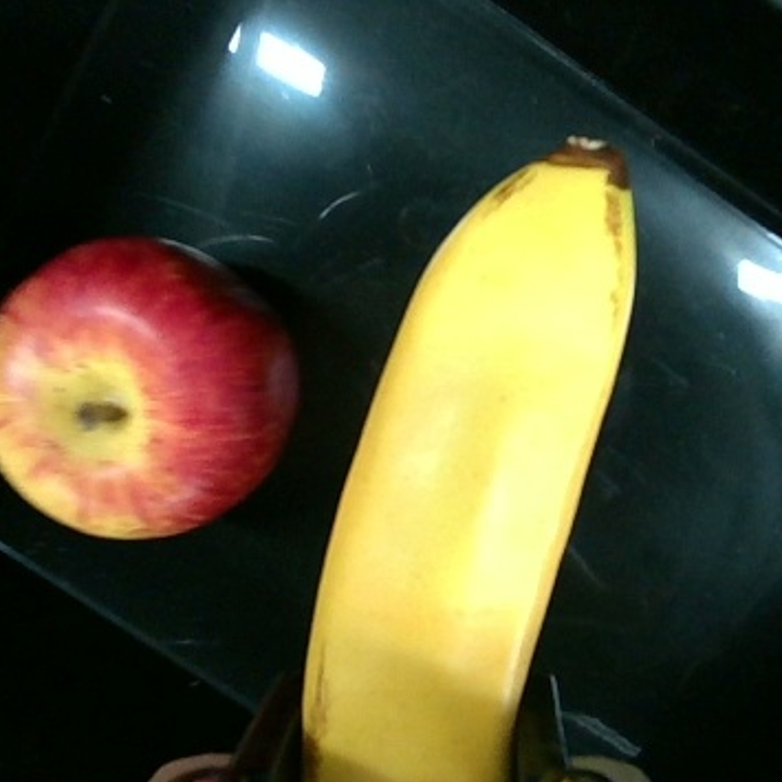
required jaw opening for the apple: 71 millimetres
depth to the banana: 130 millimetres
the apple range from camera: 190 millimetres
